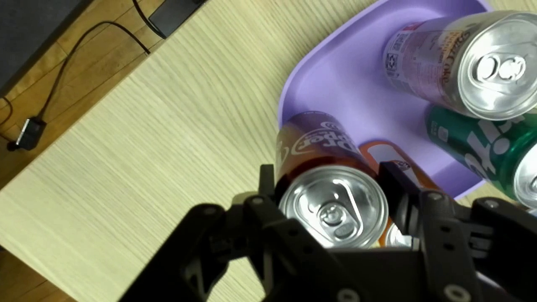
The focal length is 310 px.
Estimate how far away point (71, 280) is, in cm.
33.8
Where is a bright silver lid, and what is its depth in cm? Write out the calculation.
Position in the image: (334, 198)
Endpoints: (301, 174), (379, 237)
Apparent span = √((379 − 301)² + (237 − 174)²) = 100 px
Physical span ≈ 5.1 cm
Depth = focal length × physical span / apparent span = 310 × 5.1 / 100 = 15.8 cm
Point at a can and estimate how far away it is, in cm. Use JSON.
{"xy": [459, 62], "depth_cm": 15.8}
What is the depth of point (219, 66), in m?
0.260
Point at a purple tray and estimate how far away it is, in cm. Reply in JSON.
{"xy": [338, 85], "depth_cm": 26.5}
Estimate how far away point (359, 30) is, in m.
0.248
